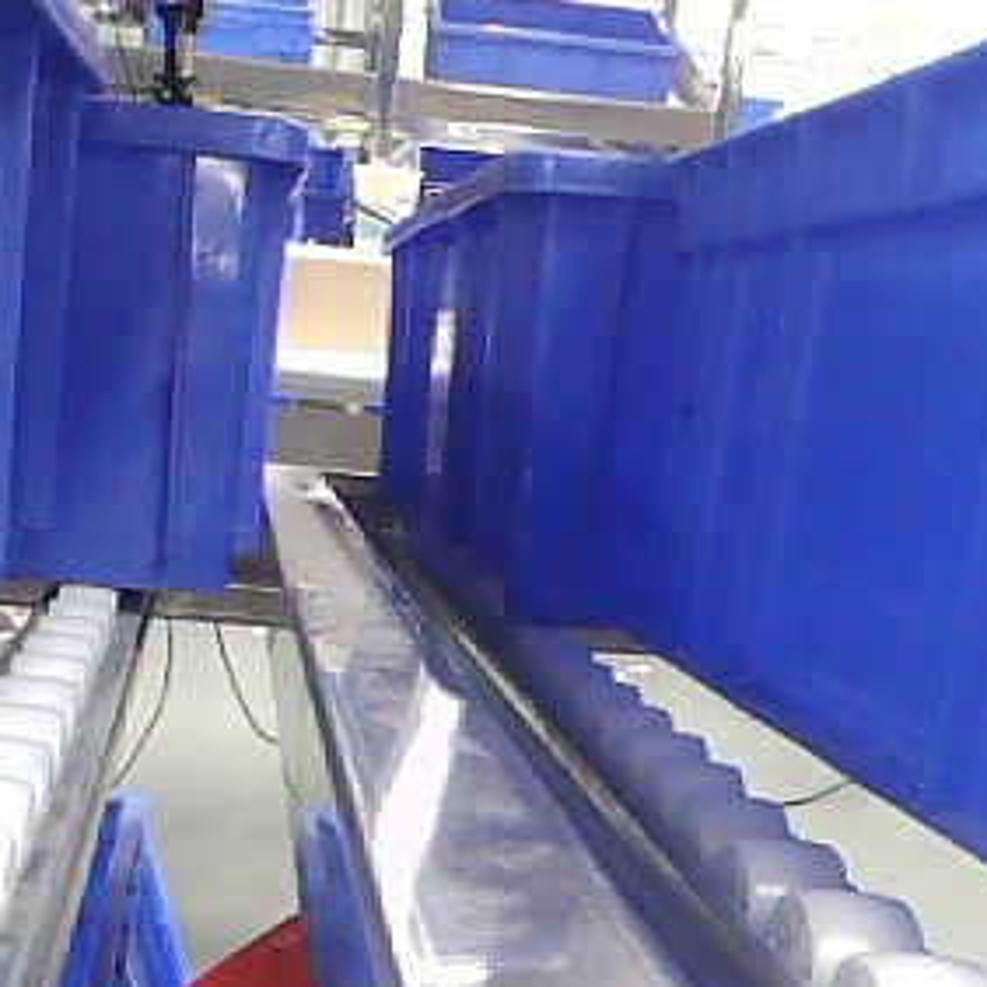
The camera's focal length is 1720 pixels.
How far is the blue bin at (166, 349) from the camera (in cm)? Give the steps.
Actual size ≈ 8.0 cm
Edge pixels: (69, 337), (270, 362)
Apparent size = √((270 - 69)² + (362 - 337)²) = 203 px
Distance = focal length × actual size / apparent size = 1720 × 8.0 / 203 = 67.8 cm
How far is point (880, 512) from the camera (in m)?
0.40
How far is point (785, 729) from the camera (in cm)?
47.8
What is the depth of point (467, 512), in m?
0.70
